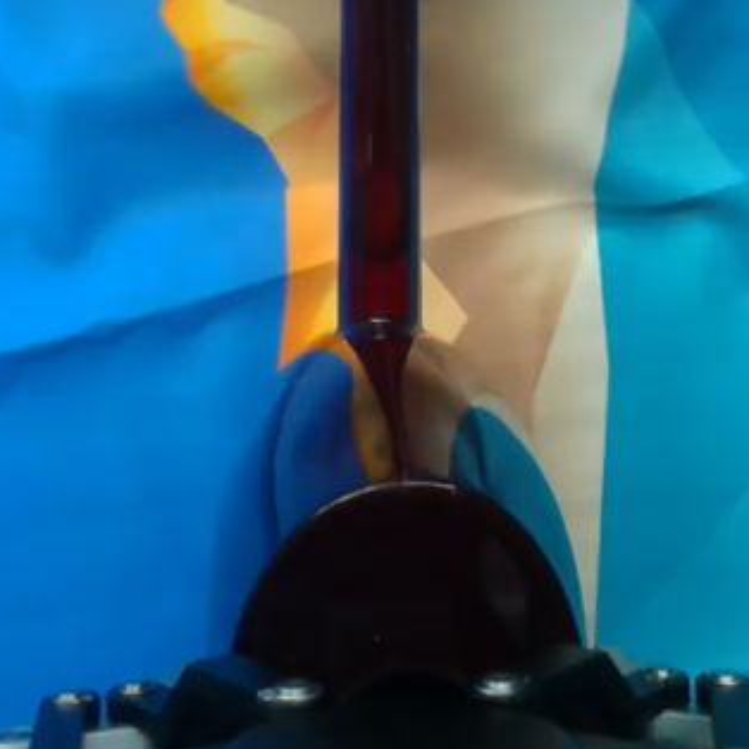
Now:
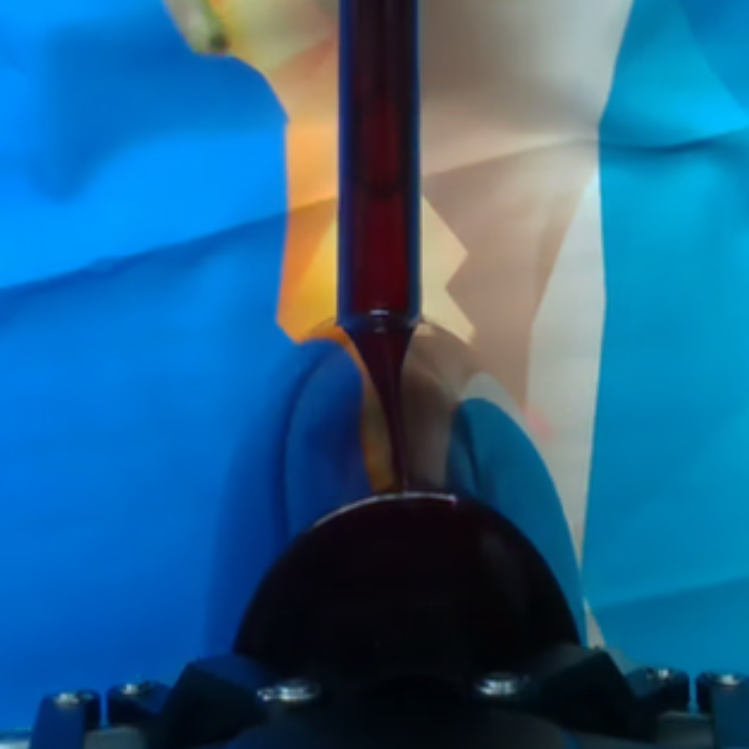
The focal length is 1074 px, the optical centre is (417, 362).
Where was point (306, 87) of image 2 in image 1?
[306, 150]
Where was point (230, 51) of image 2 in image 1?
[231, 112]
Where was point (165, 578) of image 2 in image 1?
[157, 666]
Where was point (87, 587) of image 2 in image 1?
[75, 677]
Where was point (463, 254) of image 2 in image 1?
[464, 318]
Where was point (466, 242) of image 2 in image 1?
[466, 306]
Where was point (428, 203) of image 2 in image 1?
[426, 262]
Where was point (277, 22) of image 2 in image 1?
[277, 86]
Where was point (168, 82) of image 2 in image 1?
[169, 145]
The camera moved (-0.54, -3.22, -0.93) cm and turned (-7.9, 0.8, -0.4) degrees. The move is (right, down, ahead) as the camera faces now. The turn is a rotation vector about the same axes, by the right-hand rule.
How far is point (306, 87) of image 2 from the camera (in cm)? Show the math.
Match in image 1: (306, 150)
Lens distortion: small
Corrected for the turn = (306, 150) rotated by (7.9, -0.8, 0.4) degrees = (288, -11)
Shift in y = -11 - 87 = -98 px
Pixels from centre = -11 - 362 = -373 px
Depth = (focal length * move down - pixels from centre * move ahead) / shift = (1074 * (-3.22) - (-373) * (-0.93)) / (-98) = (-3458.28 - 346.89) / (-98) = -3805.17 / (-98) = 38.8 cm
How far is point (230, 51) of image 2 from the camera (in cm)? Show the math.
Match in image 1: (231, 112)
Lens distortion: small
Corrected for the turn = (231, 112) rotated by (7.9, -0.8, 0.4) degrees = (209, -53)
Shift in y = -53 - 51 = -104 px
Pixels from centre = -53 - 362 = -415 px
Depth = (focal length * move down - pixels from centre * move ahead) / shift = (1074 * (-3.22) - (-415) * (-0.93)) / (-104) = (-3458.28 - 385.95) / (-104) = -3844.23 / (-104) = 37.0 cm
